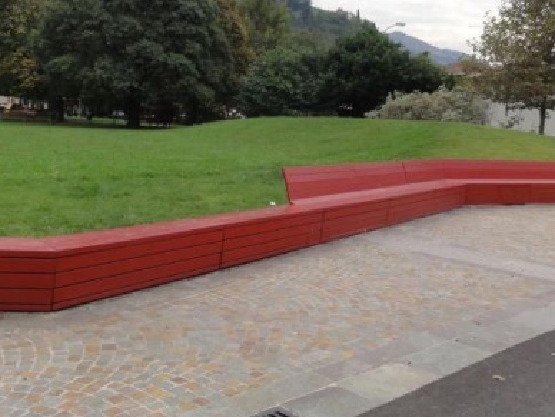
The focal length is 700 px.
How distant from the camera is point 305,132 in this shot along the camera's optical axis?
2482 centimetres

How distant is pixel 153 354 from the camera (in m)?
4.96

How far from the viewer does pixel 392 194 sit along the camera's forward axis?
10.7 meters

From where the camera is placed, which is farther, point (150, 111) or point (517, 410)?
point (150, 111)

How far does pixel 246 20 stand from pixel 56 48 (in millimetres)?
23829

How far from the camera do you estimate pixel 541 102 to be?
26078 mm

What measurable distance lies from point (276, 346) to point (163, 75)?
3560 centimetres

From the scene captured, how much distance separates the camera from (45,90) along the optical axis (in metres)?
48.2

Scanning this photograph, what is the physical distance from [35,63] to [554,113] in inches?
1362

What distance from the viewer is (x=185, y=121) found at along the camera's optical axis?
2166 inches

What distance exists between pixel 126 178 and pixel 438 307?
20.8ft

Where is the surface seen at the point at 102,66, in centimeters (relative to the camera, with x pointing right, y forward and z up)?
(-963, 3819, 779)

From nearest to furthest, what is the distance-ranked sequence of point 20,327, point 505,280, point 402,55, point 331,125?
point 20,327 < point 505,280 < point 331,125 < point 402,55

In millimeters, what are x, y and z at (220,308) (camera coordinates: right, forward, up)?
(-484, 6090, -853)

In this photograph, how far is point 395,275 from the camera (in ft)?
24.9

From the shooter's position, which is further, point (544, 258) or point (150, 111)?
point (150, 111)

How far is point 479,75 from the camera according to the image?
27203mm

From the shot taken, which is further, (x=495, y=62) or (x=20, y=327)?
(x=495, y=62)

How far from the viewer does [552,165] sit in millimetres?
14757

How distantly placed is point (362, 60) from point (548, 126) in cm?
1842

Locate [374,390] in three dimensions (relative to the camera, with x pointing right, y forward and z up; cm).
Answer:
(62, 457, -116)

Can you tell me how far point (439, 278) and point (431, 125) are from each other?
45.7 ft

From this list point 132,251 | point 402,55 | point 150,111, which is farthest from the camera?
point 150,111
